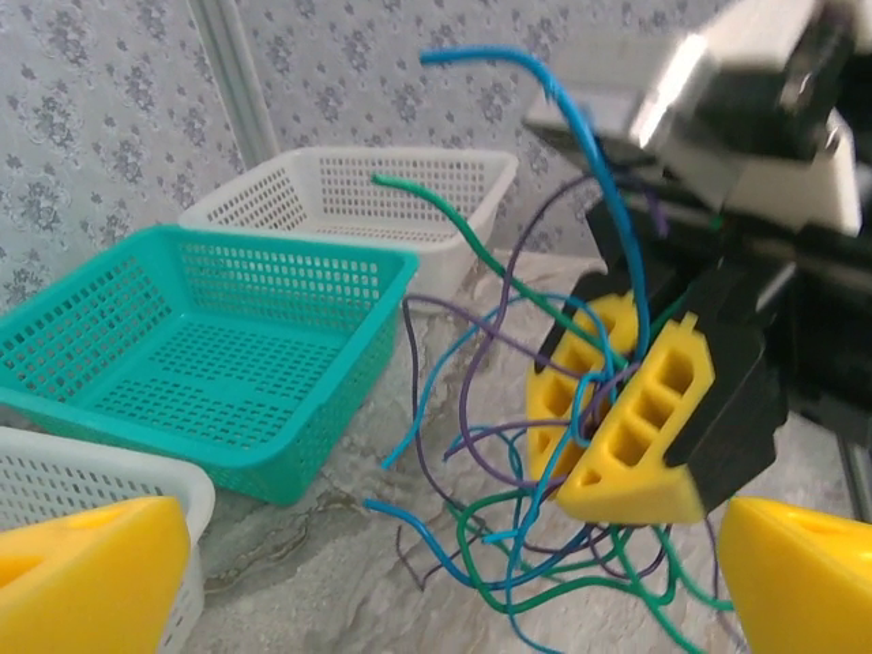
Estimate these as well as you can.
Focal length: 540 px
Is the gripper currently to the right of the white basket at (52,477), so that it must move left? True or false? true
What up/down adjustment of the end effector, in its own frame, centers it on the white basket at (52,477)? 6.8 inches down
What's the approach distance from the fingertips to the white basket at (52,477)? 8.1 inches
